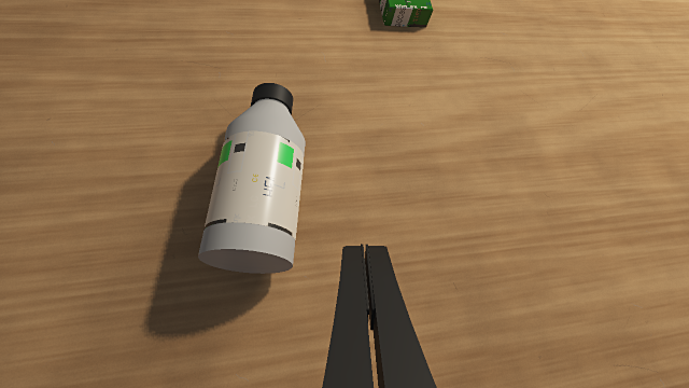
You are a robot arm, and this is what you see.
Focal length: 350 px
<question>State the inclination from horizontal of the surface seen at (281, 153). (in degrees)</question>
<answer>Approx. 31°</answer>
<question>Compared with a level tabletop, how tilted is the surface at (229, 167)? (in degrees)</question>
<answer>Approx. 35°</answer>
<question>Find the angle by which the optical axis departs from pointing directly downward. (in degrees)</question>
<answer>Approx. 27°</answer>
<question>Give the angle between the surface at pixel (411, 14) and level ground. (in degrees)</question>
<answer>Approx. 89°</answer>
